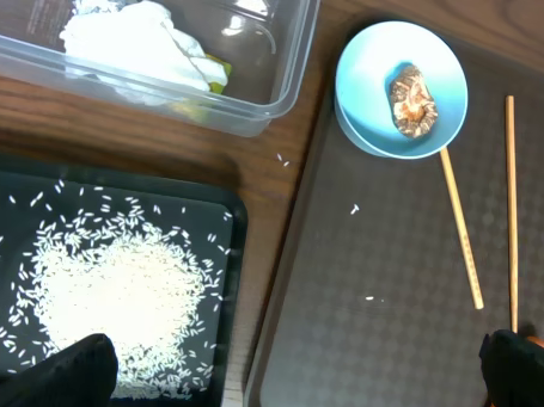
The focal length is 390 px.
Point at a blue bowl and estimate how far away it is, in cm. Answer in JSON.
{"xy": [395, 43], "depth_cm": 35.5}
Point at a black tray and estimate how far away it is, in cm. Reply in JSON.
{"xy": [367, 364], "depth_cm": 35.3}
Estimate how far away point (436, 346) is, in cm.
36.8
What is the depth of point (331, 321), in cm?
35.0
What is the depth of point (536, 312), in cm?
39.1
